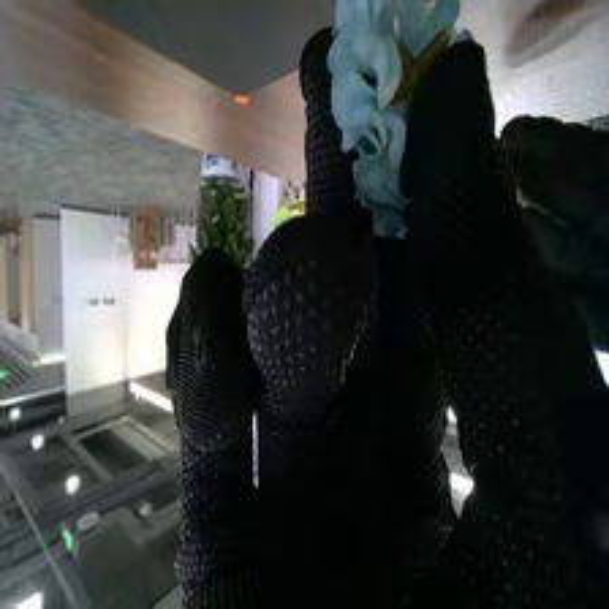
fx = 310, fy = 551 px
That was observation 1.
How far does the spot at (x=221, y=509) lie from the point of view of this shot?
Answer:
8.6 cm.
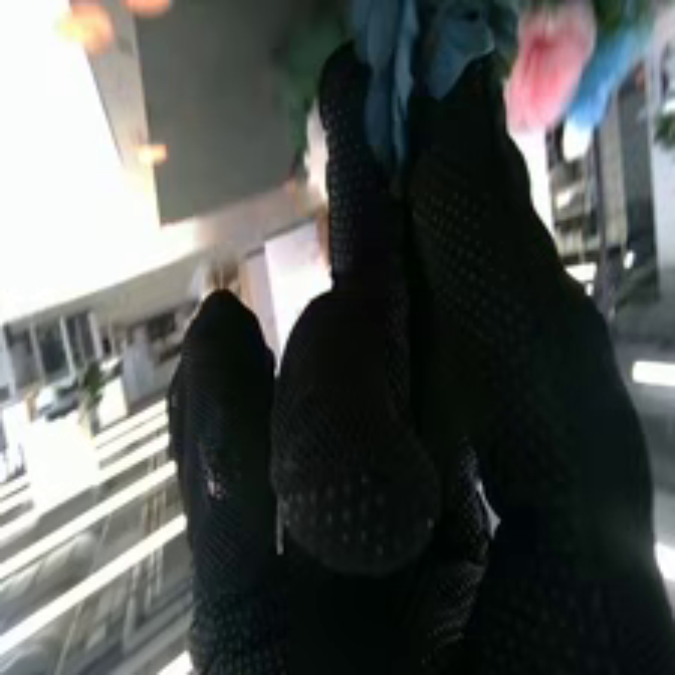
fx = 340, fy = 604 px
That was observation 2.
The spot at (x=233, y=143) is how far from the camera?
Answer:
18.6 cm.
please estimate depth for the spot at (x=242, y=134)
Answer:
18.2 cm.
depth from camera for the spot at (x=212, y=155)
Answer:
18.7 cm.
